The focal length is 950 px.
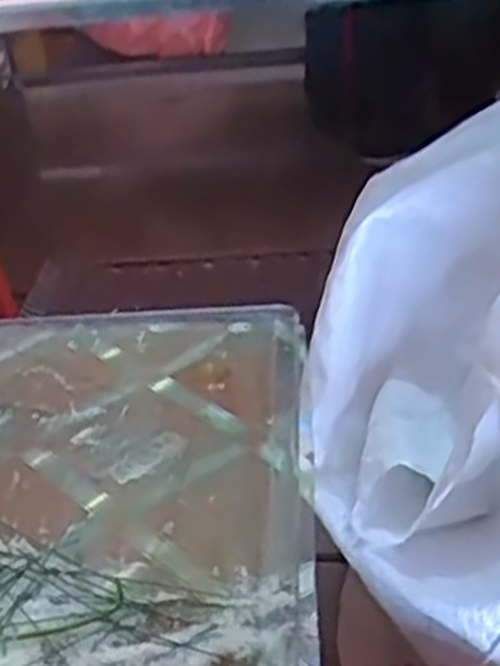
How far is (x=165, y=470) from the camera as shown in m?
0.467

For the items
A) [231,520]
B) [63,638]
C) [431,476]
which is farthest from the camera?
[431,476]

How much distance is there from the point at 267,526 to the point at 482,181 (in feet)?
1.166

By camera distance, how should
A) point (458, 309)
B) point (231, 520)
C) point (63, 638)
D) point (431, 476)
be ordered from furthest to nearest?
point (458, 309) > point (431, 476) > point (231, 520) > point (63, 638)

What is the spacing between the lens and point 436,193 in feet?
2.284

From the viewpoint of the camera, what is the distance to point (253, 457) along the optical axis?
476 millimetres

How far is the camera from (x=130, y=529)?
43.4cm

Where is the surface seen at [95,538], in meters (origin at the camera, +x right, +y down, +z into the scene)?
(-0.071, 0.095, 0.429)

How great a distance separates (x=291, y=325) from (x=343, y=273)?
0.111 m

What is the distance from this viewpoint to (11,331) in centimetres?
58.1

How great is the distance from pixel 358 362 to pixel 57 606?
35.8 centimetres

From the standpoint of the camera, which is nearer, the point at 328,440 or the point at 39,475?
the point at 39,475

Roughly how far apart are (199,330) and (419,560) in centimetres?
19.2

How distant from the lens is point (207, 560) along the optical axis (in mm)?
412

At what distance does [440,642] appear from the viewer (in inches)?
21.81

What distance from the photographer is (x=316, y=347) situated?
0.660 m

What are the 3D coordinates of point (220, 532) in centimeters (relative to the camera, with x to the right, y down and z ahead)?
(-1.3, 9.1, 42.9)

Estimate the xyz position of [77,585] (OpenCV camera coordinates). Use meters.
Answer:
(-0.075, 0.109, 0.399)

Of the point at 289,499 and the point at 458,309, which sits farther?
the point at 458,309

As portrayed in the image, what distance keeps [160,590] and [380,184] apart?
0.411m

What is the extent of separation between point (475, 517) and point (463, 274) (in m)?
0.168

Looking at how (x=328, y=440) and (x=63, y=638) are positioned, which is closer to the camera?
(x=63, y=638)

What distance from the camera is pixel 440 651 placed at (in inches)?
22.27
